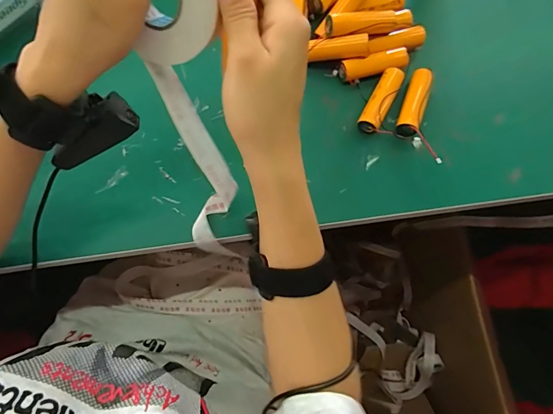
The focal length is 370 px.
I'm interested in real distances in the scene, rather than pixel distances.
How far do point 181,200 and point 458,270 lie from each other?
0.636 m

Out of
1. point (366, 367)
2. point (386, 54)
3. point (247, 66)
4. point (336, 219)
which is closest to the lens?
point (247, 66)

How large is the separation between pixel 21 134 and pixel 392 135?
32.8 cm

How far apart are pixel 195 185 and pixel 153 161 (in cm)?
4.9

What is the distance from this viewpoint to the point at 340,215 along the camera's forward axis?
1.215 ft

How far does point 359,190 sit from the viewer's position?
0.380m

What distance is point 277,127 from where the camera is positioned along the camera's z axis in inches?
8.39

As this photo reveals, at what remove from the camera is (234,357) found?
1.537 feet

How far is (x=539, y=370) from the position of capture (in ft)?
2.897

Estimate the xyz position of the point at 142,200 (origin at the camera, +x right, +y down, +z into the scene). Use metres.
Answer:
(-0.132, -0.007, 0.359)

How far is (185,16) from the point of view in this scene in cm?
22.6

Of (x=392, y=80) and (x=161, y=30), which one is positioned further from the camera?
(x=392, y=80)

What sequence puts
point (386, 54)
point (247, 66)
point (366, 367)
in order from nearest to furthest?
1. point (247, 66)
2. point (386, 54)
3. point (366, 367)

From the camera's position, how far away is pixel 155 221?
1.158 feet

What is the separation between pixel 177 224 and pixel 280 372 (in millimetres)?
162

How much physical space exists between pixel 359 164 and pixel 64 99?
0.274m

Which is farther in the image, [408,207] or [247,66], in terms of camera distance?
[408,207]

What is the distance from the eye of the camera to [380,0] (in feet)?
1.402

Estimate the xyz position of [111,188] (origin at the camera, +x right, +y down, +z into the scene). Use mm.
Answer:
(-163, -19, 359)

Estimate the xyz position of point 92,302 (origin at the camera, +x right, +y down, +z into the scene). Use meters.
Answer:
(-0.253, 0.131, 0.496)

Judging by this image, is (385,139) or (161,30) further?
(385,139)

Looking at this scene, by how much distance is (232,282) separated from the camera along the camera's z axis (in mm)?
513

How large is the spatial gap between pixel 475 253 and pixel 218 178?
636mm
